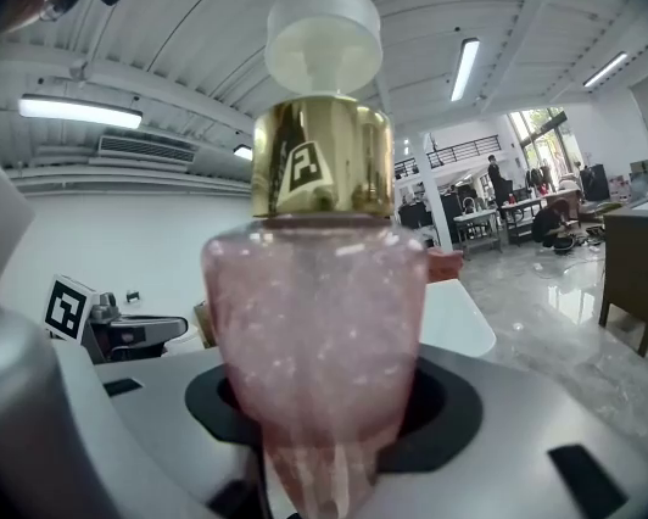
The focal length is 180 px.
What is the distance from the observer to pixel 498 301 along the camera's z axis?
4.677ft

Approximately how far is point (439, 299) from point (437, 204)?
289.8 centimetres

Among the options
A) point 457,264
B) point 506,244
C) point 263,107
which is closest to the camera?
point 457,264

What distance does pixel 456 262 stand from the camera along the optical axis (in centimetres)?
158.5

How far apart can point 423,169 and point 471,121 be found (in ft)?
5.147

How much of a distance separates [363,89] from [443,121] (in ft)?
6.500

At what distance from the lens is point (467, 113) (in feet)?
7.703

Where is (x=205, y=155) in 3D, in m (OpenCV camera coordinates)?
(-1.944, -1.635, 2.438)

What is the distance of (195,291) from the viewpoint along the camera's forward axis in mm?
2740

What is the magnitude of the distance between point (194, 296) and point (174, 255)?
73.7cm

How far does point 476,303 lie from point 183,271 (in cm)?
405.6

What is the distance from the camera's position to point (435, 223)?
3114mm

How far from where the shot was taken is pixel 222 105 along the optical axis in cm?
156.7

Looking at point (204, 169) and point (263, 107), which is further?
point (204, 169)

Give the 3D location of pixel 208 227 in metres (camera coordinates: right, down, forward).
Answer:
(-2.169, -0.577, 3.145)

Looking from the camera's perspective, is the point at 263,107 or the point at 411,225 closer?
the point at 263,107

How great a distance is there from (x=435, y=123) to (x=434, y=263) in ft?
10.225

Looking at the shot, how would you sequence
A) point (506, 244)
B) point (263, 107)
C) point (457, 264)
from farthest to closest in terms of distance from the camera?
point (506, 244) > point (263, 107) > point (457, 264)

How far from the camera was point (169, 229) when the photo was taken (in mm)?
2508

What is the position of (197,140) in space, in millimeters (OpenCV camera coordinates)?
(-1753, -1577, 1964)

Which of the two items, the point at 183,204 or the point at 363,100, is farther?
the point at 183,204

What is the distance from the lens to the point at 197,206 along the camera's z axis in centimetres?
298.5

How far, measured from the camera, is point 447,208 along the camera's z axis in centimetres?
319.1
